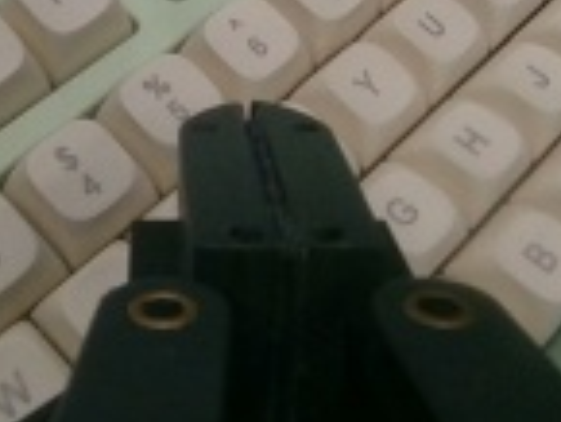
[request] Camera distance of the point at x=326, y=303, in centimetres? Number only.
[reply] 7.8
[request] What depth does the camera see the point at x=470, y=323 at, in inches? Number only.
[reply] 2.8
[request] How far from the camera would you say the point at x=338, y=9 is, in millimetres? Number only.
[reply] 148
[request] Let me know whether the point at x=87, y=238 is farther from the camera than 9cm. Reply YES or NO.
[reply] YES
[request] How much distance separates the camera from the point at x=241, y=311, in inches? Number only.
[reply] 3.1
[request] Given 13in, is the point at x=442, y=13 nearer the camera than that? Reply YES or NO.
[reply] YES
